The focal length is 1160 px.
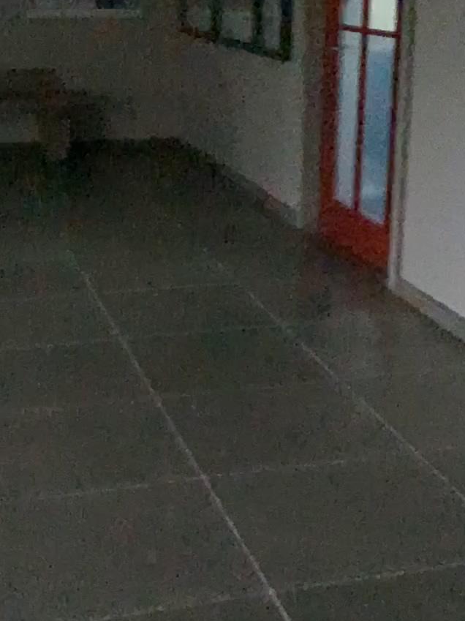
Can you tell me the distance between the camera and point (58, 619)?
270 cm

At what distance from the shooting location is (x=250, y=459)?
3546 millimetres

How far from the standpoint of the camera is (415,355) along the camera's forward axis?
4423 millimetres

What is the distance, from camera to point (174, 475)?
3.44m

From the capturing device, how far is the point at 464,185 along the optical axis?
468 cm

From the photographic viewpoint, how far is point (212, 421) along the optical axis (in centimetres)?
383

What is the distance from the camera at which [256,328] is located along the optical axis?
15.5 ft

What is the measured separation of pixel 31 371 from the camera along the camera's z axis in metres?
4.26
